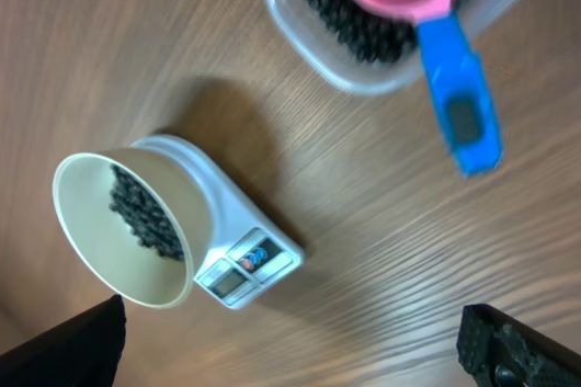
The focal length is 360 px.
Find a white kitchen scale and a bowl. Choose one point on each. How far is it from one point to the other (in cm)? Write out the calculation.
White kitchen scale: pixel (253, 255), depth: about 39.0 cm
Bowl: pixel (151, 279), depth: about 39.2 cm
Gap in the image plane: about 11.6 cm
Depth gap = 39.2 - 39.0 = 0.2 cm
Straight-line distance = sqrt(gap in the image plane^2 + depth gap^2) = sqrt(11.6^2 + 0.2^2) = 11.6 cm
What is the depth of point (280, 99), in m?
0.32
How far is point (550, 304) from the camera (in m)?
0.30
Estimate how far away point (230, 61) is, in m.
0.32
